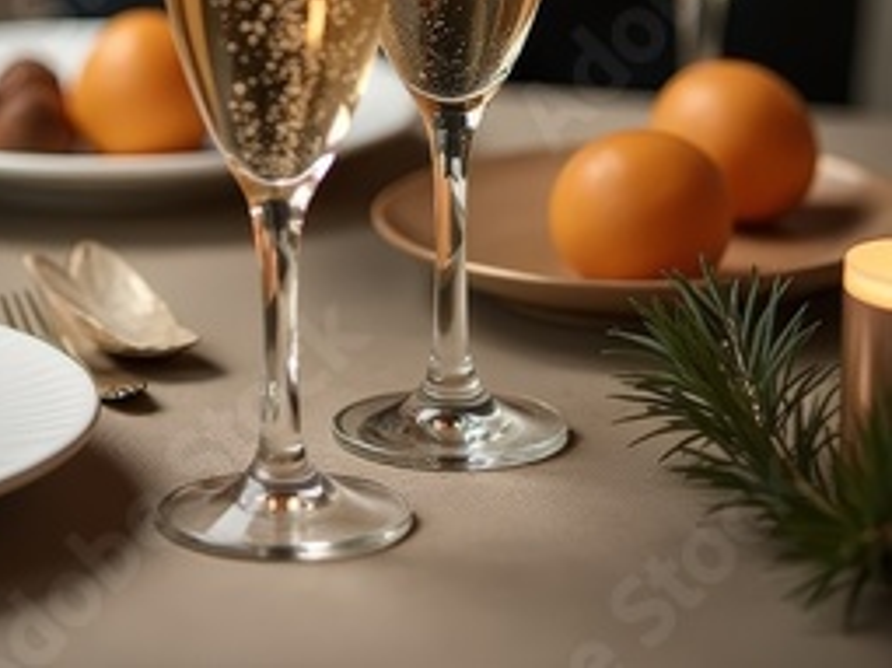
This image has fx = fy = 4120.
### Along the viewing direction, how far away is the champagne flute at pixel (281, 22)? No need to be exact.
1.1 meters

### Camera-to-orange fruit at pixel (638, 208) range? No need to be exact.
1.2 meters

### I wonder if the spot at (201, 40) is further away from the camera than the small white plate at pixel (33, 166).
no

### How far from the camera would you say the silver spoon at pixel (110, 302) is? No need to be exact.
1.2 meters

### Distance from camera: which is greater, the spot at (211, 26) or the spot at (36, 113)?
the spot at (36, 113)

